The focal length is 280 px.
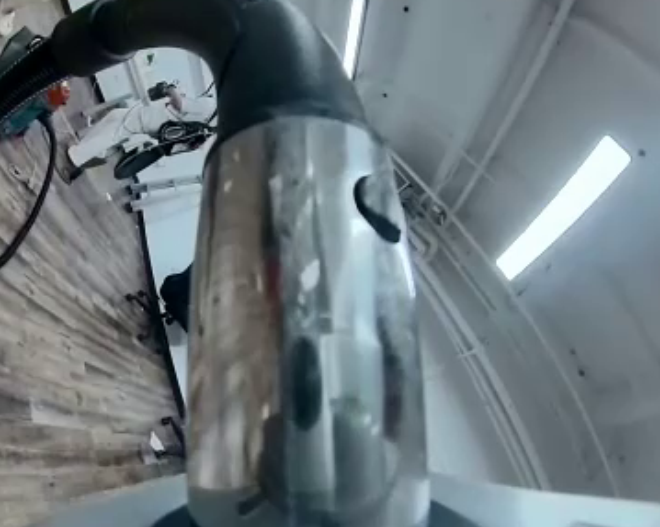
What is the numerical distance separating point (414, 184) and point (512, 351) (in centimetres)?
207.3

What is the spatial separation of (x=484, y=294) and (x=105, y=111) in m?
4.755

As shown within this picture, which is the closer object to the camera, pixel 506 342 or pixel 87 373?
pixel 87 373

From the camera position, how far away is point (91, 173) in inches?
85.16

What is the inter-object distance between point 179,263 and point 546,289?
13.612 feet

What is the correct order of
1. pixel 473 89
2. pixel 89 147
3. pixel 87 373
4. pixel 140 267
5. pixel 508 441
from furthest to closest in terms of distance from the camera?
pixel 140 267 → pixel 473 89 → pixel 508 441 → pixel 89 147 → pixel 87 373

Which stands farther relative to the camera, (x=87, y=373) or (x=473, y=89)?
(x=473, y=89)

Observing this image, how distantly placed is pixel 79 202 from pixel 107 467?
2.012 meters

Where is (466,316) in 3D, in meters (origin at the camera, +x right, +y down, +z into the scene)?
(1.474, 0.533, 2.828)

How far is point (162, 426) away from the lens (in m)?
1.738

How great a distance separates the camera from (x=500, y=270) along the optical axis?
6.752 ft

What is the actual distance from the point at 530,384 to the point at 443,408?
0.988 meters

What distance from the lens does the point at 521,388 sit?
243.6 cm

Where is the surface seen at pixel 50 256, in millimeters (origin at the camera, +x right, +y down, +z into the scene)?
(-1608, -124, 1172)

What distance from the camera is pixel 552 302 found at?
8.052ft

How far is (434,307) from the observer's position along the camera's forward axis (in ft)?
9.170

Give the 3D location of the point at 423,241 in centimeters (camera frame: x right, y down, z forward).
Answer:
(103.1, -25.8, 305.4)

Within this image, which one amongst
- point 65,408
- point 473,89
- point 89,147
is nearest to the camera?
point 65,408

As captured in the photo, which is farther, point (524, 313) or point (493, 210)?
point (493, 210)

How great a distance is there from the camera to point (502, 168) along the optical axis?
8.136 feet

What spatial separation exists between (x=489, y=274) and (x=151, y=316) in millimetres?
3586

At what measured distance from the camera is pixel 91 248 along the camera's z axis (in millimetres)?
1761

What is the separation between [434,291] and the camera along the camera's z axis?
2.775 meters
